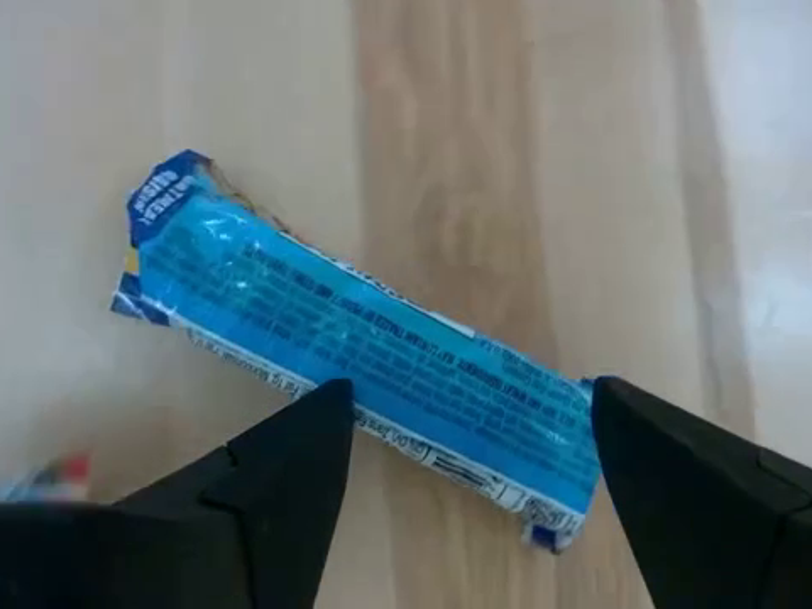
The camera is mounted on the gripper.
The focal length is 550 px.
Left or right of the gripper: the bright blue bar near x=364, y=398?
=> left
